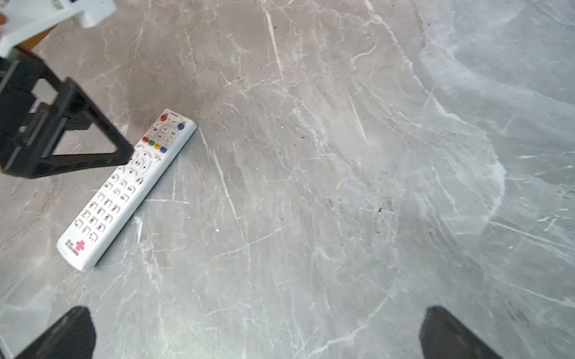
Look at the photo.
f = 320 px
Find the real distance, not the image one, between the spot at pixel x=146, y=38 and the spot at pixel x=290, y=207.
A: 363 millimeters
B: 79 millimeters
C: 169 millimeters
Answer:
A
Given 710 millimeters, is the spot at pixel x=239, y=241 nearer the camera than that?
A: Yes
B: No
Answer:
A
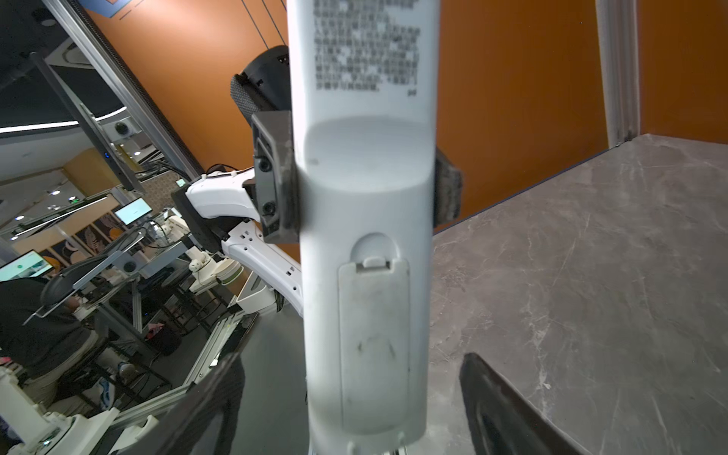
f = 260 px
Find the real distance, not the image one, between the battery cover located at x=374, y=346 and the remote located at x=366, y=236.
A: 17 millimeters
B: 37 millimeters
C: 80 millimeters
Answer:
B
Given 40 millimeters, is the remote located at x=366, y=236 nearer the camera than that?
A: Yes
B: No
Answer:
B
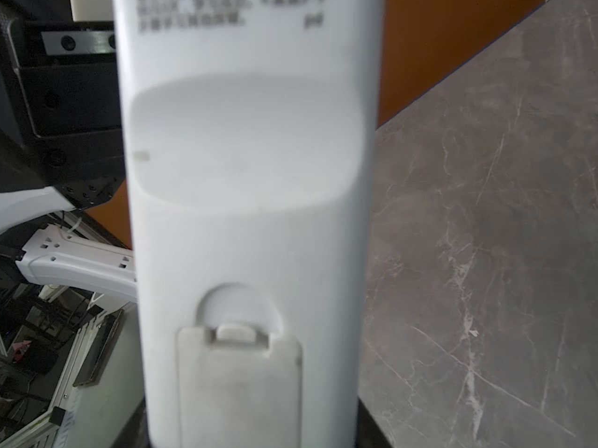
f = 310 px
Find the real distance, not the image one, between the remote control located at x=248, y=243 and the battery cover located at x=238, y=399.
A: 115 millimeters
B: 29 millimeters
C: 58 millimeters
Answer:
B
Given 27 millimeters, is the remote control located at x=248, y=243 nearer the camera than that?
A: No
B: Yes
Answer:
A
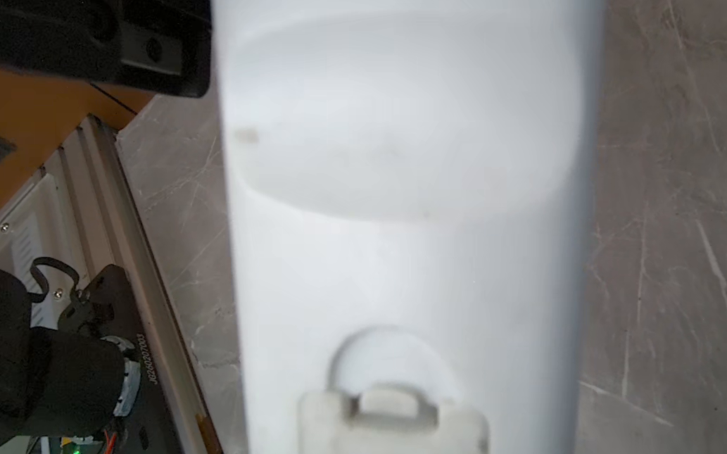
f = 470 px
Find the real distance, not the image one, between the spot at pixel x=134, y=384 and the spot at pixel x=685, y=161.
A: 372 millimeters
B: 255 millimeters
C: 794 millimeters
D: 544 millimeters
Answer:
A
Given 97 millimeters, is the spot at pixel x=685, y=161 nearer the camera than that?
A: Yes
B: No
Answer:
B
